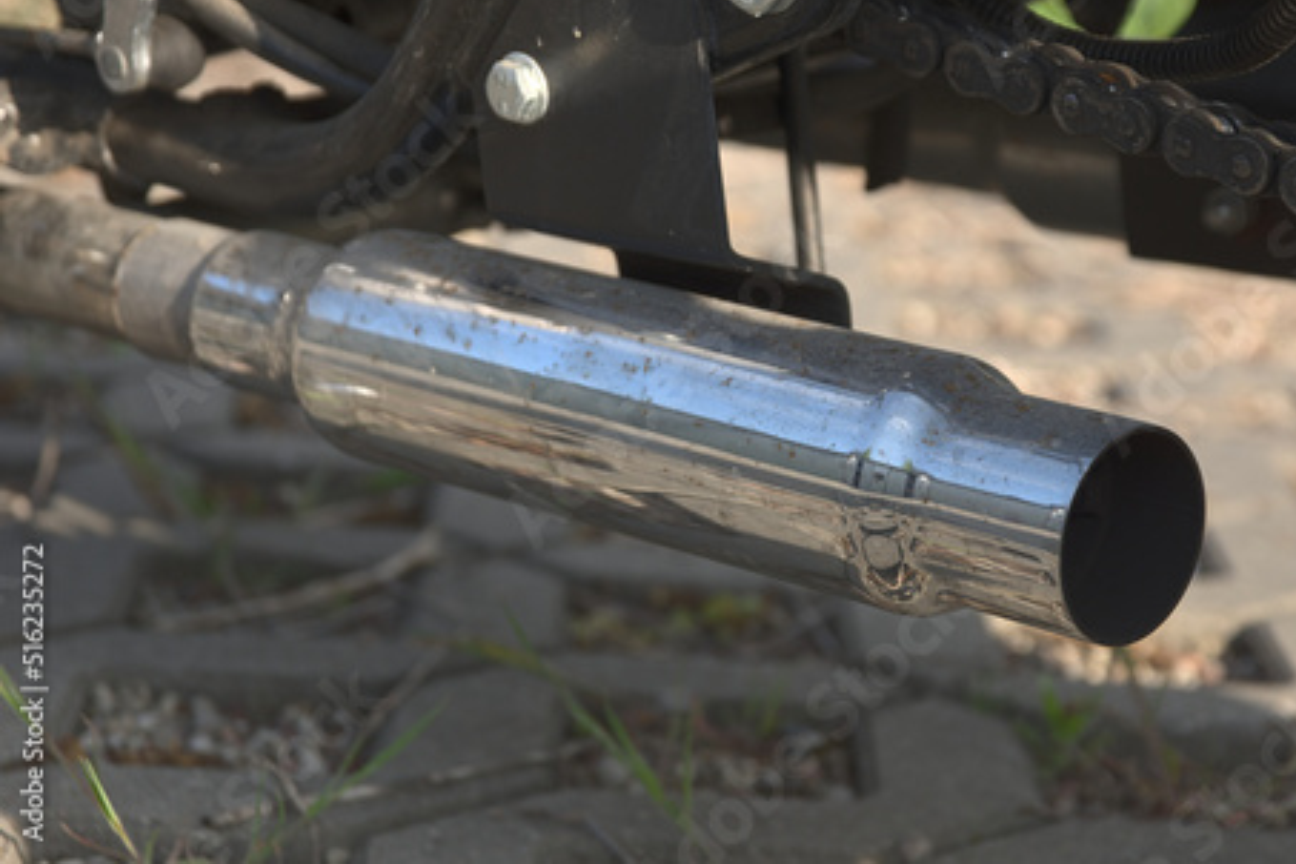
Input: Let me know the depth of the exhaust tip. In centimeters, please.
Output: Roughly 69 cm.
